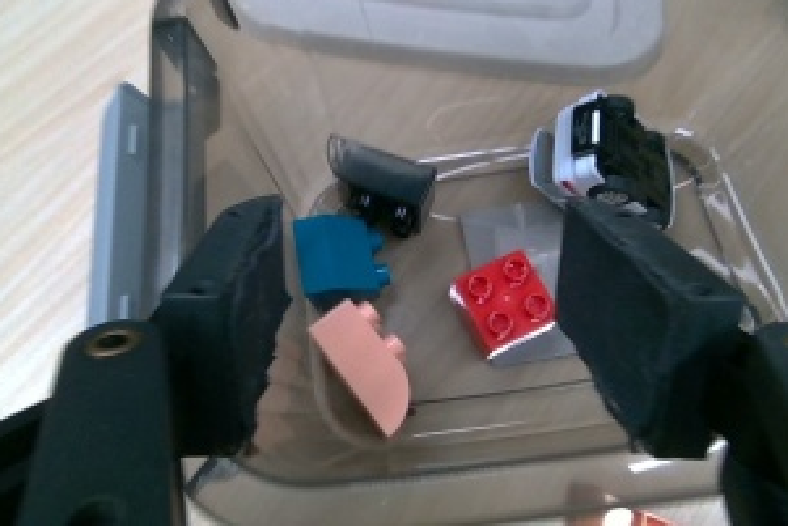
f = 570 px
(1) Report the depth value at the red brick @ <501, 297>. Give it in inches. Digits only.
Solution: 8.8
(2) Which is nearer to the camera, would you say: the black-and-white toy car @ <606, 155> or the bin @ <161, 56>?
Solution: bin
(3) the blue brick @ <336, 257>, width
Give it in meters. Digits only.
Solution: 0.032
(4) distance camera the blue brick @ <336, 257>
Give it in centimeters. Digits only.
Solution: 22.6
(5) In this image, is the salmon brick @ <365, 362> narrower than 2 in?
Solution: Yes
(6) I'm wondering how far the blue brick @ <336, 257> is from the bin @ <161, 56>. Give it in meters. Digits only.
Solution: 0.104
